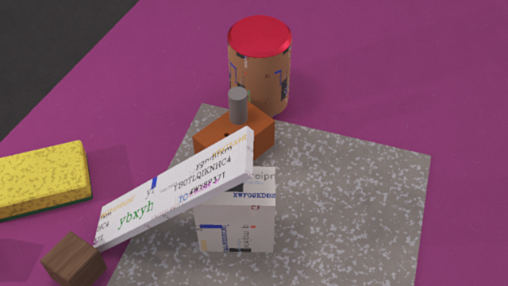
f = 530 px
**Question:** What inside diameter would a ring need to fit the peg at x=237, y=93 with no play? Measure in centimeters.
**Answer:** 2.1 centimeters

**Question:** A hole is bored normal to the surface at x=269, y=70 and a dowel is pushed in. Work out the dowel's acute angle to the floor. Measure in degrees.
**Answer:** 0°

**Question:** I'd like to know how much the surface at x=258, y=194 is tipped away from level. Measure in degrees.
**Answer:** 0°

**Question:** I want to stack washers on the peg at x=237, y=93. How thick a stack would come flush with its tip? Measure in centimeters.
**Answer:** 4.0 centimeters

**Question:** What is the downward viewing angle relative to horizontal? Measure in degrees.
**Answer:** 50°

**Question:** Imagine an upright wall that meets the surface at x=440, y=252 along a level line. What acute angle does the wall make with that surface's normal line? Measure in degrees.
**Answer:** 0°

